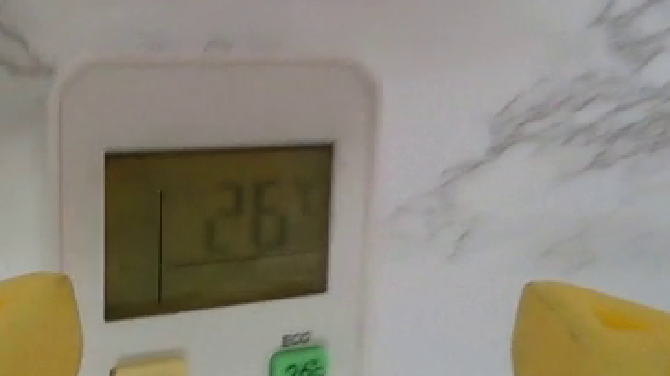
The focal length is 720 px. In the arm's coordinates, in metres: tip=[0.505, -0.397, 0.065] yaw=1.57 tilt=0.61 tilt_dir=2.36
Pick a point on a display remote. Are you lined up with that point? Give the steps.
Display remote: at (218, 281)
Where the gripper would land, going straight down: (235, 261)
Offset right in the picture ≈ -0.003 m
Offset up in the picture ≈ -0.003 m
Picture right, in the arm's axes = (cos(yaw), sin(yaw)) = (cos(1.57), sin(1.57)) = (0.001, 1.000)
Picture up, in the arm's axes = (-sin(yaw), cos(yaw)) = (-1.000, 0.001)
Move = offset right * picture right + offset up * picture up = -0.003 * (0.001, 1.000) + (-0.003) * (-1.000, 0.001) = (0.003, -0.003) m
Target = tip + move = (0.505, -0.397) + (0.003, -0.003) = (0.508, -0.400) m
Length of the move = sqrt(0.003^2 + (-0.003)^2) = 0.004 m
Lined up (within 0.02 m)? 0.004 < 0.02, so yes
